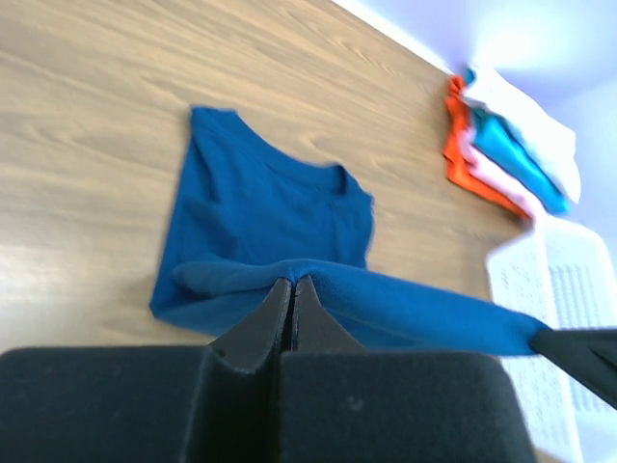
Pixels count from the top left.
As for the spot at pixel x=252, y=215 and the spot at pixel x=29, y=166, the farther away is the spot at pixel x=252, y=215.
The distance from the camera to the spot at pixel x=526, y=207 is 64.4 cm.
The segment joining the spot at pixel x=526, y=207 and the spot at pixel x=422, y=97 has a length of 26.0 cm.
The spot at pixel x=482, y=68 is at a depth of 63.3 cm.
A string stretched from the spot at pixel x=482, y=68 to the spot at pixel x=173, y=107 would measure 52.9 cm.
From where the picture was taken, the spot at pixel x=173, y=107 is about 35.7 cm away.
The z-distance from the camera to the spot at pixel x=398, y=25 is 60.3 cm.
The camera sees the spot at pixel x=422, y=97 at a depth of 61.5 cm.
